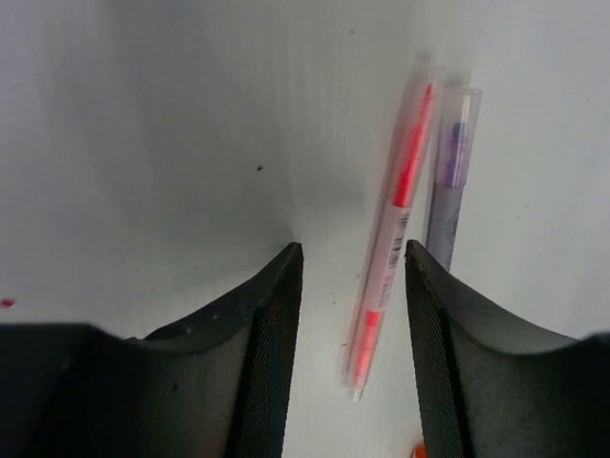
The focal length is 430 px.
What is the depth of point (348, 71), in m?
0.134
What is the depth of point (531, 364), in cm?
4.3
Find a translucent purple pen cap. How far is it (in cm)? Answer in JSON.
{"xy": [462, 101], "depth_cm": 16.6}
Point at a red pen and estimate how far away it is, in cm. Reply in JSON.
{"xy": [423, 84], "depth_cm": 15.3}
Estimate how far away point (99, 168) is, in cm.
10.7
